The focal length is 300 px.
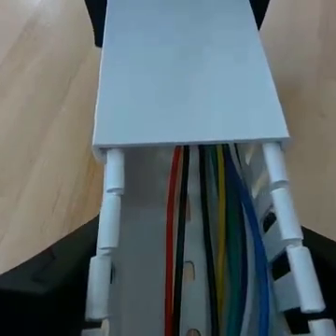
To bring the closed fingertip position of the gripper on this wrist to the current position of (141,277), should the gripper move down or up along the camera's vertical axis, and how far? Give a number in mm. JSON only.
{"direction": "down", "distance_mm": 25}

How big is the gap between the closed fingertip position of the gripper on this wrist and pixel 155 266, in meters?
0.031

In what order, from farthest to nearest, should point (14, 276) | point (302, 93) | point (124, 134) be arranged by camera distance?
point (302, 93)
point (124, 134)
point (14, 276)

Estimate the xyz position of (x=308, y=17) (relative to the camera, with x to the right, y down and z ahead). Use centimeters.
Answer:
(9.6, -10.3, 20.9)

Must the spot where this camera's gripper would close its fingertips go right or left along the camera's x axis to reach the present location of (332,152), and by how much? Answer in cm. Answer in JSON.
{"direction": "right", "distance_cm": 7.5}

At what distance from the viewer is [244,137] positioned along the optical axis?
84mm

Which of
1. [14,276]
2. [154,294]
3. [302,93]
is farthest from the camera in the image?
[302,93]

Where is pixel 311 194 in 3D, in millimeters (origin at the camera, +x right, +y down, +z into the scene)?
(67, 13, 143)

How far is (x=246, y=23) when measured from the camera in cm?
10.8

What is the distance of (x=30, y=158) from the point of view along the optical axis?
15.7cm

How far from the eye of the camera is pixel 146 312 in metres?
0.118

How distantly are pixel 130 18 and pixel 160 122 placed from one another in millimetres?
48

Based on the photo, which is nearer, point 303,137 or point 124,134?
point 124,134

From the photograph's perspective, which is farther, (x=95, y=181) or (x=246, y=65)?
(x=95, y=181)

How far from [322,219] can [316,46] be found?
118 millimetres

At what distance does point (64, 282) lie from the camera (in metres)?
0.059

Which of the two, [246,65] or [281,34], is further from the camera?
[281,34]

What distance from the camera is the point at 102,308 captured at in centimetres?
6.7

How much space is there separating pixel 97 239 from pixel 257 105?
59mm

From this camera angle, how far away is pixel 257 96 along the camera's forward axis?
0.299 feet

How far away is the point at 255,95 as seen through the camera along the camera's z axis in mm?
91

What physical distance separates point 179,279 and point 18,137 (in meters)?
0.115

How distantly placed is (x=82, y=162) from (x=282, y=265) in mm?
109

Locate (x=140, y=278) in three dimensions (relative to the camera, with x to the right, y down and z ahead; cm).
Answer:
(-1.1, 4.6, 12.4)

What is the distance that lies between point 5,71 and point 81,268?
0.172 m

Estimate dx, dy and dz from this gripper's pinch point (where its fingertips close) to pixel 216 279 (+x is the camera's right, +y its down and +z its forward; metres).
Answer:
(0.012, 0.025, 0.013)

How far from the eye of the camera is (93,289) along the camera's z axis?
0.221ft
